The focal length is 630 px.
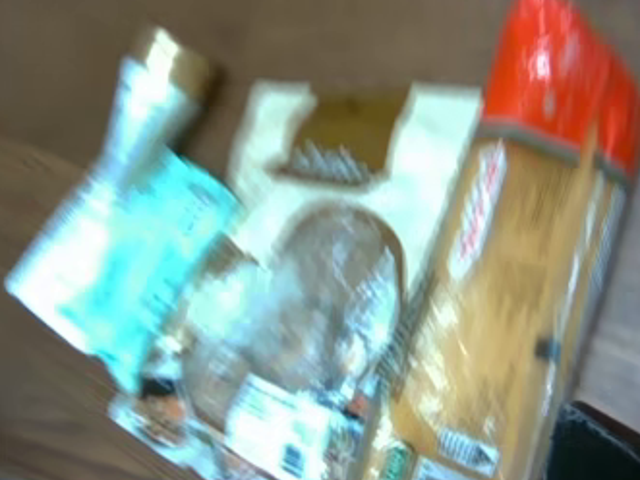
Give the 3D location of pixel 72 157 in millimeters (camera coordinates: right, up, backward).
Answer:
(-191, 63, -465)

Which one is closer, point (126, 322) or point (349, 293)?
point (349, 293)

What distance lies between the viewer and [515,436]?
0.25m

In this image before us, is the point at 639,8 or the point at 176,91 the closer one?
the point at 639,8

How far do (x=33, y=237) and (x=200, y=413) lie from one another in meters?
0.23

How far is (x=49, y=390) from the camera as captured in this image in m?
0.42

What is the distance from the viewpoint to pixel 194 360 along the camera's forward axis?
34.1cm

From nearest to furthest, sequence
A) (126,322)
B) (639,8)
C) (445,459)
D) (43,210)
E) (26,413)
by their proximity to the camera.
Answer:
(445,459) → (639,8) → (126,322) → (26,413) → (43,210)

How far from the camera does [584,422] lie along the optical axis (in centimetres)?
9.0

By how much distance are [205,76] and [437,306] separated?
9.07 inches

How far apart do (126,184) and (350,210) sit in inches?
5.95

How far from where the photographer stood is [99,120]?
1.513 ft

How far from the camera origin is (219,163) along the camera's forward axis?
0.40 metres

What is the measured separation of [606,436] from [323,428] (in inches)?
8.69

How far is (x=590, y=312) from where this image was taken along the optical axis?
26.5cm

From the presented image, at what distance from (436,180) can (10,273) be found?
0.34 metres

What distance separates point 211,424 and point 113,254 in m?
0.13

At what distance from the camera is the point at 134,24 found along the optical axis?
0.47 m

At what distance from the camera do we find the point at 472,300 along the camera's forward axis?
249 mm

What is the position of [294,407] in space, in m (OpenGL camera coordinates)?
(-0.013, -0.078, -0.300)

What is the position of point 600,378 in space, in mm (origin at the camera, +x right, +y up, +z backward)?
(116, -57, -275)

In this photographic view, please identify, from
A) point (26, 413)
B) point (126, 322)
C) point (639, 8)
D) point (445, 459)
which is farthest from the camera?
point (26, 413)

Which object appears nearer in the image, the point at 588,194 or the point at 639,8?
the point at 588,194
